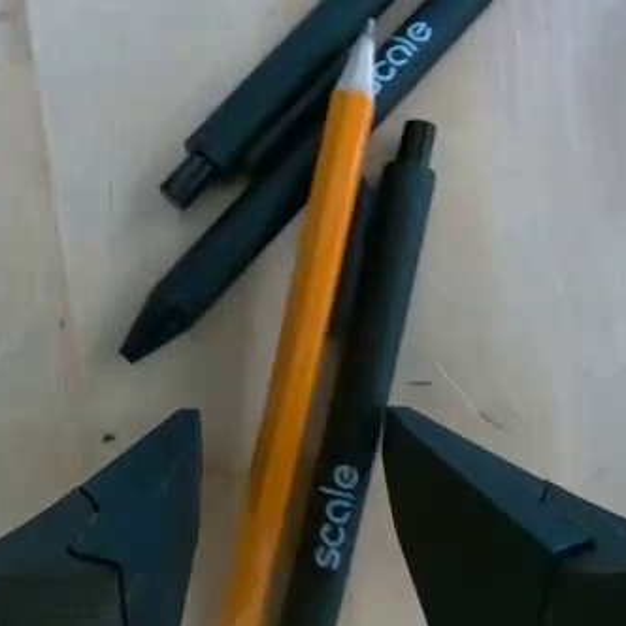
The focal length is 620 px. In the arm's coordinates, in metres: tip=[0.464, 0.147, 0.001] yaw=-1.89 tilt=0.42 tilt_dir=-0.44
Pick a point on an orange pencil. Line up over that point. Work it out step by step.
Orange pencil: at (304, 340)
Going straight down, the gripper lands at: (305, 443)
Offset right in the picture ≈ -0.002 m
Offset up in the picture ≈ 0.017 m
Picture right, in the arm's axes = (cos(yaw), sin(yaw)) = (cos(-1.89), sin(-1.89)) = (-0.314, -0.949)
Picture up, in the arm's axes = (-sin(yaw), cos(yaw)) = (0.949, -0.314)
Move = offset right × picture right + offset up × picture up = -0.002 × (-0.314, -0.949) + 0.017 × (0.949, -0.314) = (0.017, -0.003) m
Target = tip + move = (0.464, 0.147) + (0.017, -0.003) = (0.481, 0.144) m
Length of the move = √(0.017² + (-0.003)²) = 0.017 m
Already lined up (within 0.02 m)? 0.017 < 0.02, so yes
